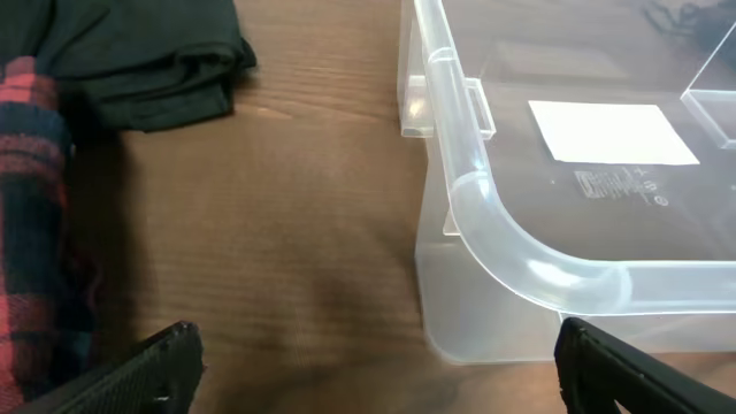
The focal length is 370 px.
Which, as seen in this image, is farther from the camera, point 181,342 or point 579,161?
point 579,161

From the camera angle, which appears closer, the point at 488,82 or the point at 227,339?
the point at 227,339

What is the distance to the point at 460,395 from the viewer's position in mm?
190

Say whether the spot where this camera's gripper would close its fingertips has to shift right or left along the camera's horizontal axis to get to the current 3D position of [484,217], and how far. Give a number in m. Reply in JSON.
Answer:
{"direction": "right", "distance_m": 0.039}

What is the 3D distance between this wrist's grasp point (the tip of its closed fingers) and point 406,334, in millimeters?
118

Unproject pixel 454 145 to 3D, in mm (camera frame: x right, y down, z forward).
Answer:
(32, -23, 141)

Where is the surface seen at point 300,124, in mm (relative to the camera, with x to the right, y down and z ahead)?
(-54, -65, 294)

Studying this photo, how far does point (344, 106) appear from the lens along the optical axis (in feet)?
1.019

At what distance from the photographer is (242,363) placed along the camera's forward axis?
0.190 m

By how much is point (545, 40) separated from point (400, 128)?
22.2 centimetres

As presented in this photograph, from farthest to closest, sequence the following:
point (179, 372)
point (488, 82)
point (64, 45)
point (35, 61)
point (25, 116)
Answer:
point (488, 82) → point (64, 45) → point (35, 61) → point (25, 116) → point (179, 372)

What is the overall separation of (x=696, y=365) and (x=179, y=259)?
0.989ft

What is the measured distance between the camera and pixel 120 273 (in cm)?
21.2

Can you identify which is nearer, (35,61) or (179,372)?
(179,372)

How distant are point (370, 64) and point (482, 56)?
11.2 centimetres

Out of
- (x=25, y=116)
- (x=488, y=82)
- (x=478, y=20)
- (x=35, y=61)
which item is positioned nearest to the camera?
(x=25, y=116)

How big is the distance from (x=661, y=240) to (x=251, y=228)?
277 millimetres

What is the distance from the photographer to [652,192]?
28.0cm

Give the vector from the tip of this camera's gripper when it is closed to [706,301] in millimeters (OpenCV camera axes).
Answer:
(112, -3, 27)

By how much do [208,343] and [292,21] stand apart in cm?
32.1

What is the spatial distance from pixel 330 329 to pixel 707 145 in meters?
0.354

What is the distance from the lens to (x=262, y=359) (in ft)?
0.629

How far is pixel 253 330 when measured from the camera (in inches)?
7.87

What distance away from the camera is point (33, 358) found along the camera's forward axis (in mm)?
119

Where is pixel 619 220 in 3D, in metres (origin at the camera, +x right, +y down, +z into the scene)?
(0.177, 0.009, 0.262)

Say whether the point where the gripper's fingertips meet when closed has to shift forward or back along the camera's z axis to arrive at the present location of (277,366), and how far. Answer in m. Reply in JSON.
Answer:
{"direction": "forward", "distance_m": 0.095}

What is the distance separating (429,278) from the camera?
0.742 ft
